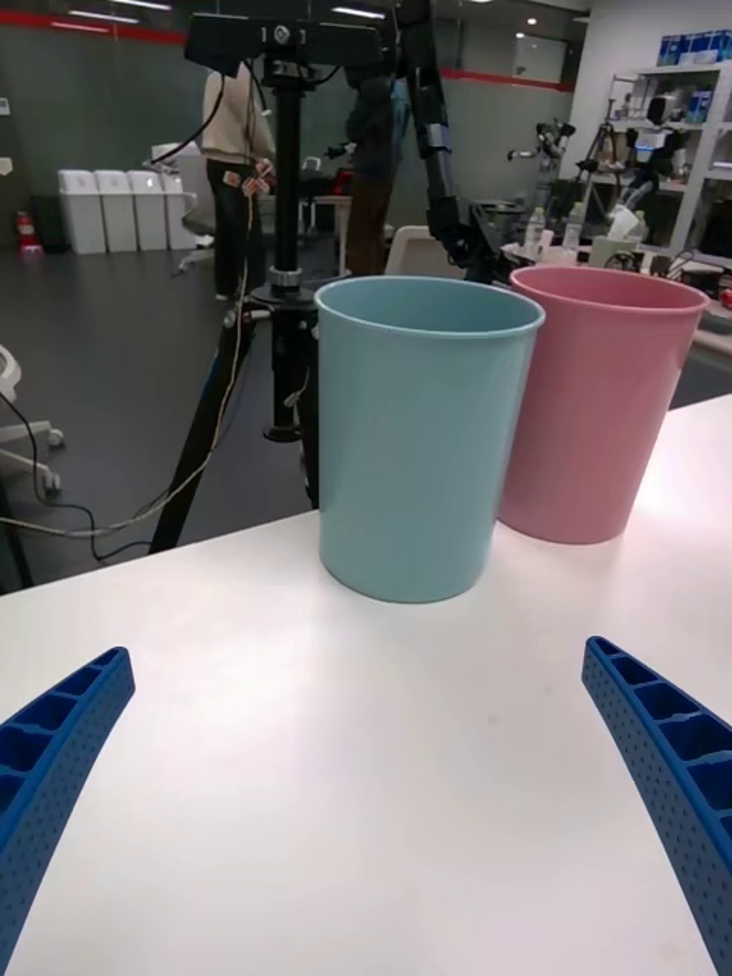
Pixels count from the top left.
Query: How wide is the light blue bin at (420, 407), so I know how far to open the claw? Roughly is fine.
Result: 14 cm
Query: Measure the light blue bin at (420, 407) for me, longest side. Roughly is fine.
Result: 26 cm
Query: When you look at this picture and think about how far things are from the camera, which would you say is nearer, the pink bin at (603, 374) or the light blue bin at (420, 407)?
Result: the light blue bin
